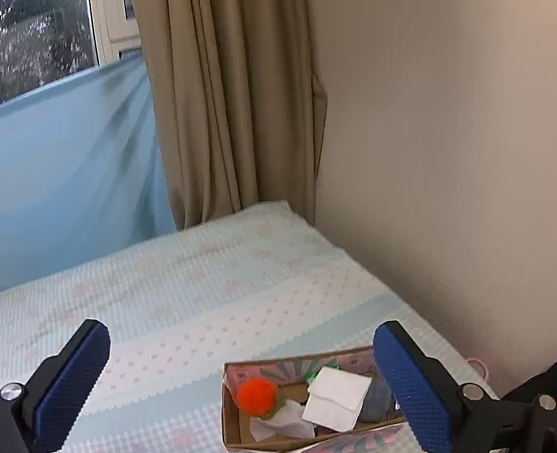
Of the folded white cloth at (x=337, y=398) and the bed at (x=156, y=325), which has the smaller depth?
The folded white cloth.
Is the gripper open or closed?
The gripper is open, with its two fingers set wide apart.
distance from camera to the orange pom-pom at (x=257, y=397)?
Approx. 47.1 cm.
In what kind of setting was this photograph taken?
The photograph shows an indoor room with a bed-like surface covered in pale patterned fabric beside a curtained window.
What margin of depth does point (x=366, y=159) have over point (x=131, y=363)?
Approx. 31.3 cm.
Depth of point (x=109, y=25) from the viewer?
Approx. 70.6 cm.
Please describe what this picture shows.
The picture shows two dark blue gripper fingers in front of a pale patterned cover, on which an open box holds a fuzzy orange ball, white items and a grey item, with a brown curtain and a blue cloth by the window behind.
